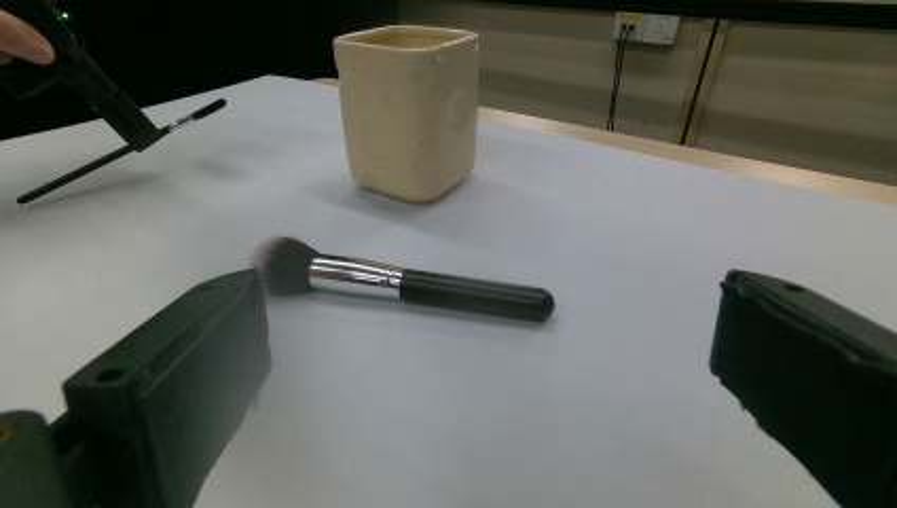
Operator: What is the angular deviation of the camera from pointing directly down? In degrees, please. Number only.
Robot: 55
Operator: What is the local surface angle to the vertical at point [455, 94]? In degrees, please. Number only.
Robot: 1
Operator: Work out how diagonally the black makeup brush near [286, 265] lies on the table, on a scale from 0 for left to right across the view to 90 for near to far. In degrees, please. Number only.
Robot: 10
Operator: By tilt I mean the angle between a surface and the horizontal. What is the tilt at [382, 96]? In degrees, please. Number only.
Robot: 88
